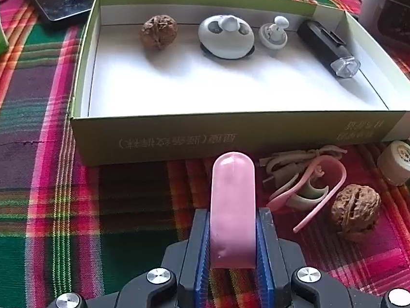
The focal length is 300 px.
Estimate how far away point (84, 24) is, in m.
0.228
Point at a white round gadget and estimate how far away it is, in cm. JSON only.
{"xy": [225, 36], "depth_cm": 22.1}
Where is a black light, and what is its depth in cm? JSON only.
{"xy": [329, 48], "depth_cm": 24.4}
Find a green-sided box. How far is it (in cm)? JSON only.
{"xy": [232, 136], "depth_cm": 15.4}
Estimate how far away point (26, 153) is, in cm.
14.1
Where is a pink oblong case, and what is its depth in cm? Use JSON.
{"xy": [233, 200], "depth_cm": 11.6}
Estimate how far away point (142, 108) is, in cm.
17.8
